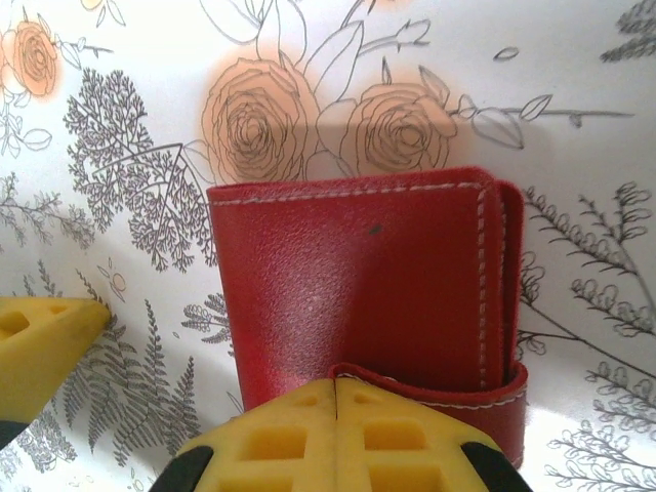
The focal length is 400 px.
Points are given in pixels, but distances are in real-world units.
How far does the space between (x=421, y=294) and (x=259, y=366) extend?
0.168ft

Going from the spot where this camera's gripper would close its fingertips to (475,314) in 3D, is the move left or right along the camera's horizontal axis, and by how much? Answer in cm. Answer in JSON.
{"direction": "right", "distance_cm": 2.8}

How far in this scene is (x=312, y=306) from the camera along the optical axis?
96 millimetres

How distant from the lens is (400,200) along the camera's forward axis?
0.081 m

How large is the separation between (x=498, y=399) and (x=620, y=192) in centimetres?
4.7

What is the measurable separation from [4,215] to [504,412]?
225 mm

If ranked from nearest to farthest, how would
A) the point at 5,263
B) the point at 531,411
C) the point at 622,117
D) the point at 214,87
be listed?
the point at 622,117 → the point at 531,411 → the point at 214,87 → the point at 5,263

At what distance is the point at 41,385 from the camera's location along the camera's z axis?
156 millimetres

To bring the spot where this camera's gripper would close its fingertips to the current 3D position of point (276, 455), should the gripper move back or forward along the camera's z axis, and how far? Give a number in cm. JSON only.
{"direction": "back", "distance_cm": 2.1}

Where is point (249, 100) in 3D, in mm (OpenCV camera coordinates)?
(-23, -40, 111)

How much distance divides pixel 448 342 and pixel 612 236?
39mm

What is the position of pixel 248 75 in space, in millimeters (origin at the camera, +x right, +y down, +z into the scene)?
(-23, -47, 109)

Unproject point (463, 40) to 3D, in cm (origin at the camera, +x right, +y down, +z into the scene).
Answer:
(2.8, -4.3, 8.3)

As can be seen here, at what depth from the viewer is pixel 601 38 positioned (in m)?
0.073

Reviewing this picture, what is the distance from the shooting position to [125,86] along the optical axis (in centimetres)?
13.2

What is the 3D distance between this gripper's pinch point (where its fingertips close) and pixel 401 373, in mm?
16

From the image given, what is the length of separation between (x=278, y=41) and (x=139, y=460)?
188 mm

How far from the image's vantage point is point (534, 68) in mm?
78

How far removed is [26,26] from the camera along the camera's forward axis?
14.8 centimetres

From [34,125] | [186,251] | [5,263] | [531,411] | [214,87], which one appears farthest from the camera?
[5,263]

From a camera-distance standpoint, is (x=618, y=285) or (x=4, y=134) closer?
(x=618, y=285)

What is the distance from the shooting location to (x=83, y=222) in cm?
16.0

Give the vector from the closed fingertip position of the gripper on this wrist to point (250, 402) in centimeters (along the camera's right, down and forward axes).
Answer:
(-2.5, 1.0, 2.4)

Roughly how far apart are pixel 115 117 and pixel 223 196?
0.071m

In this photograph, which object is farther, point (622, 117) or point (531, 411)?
point (531, 411)

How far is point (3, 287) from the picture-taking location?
8.14 inches

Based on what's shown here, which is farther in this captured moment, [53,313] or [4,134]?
[4,134]
